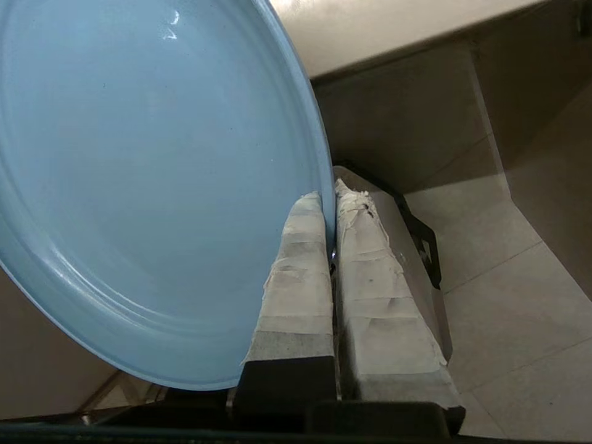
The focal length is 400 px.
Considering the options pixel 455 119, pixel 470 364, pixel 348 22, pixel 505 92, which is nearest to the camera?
pixel 348 22

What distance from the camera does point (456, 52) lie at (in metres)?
0.986

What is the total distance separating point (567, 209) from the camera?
0.555 m

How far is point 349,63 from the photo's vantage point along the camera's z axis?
22.7 centimetres

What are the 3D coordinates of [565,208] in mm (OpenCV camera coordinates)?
(380, -19, 560)

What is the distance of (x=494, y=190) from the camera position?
1.092 meters

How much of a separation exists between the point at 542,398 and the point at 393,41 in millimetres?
1486

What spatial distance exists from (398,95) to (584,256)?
0.666 metres

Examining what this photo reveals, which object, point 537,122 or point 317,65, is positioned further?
point 537,122

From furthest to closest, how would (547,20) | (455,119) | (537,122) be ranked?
1. (455,119)
2. (537,122)
3. (547,20)

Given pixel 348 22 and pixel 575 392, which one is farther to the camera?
pixel 575 392

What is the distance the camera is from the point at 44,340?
118.7 cm

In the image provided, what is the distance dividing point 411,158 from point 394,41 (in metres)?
0.946

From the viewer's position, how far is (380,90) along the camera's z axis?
1080mm

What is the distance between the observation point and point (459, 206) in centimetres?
113.3

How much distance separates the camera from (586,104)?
1.228 ft

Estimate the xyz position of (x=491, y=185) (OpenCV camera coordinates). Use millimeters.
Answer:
(534, -98, 1089)

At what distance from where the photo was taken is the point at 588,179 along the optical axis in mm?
432

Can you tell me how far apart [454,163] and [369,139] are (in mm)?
241

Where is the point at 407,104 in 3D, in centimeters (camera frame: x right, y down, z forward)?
(29.8, -31.4, 107.3)

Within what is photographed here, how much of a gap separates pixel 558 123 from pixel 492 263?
78.1 cm

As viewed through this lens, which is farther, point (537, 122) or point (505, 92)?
point (505, 92)

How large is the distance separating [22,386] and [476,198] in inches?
55.01
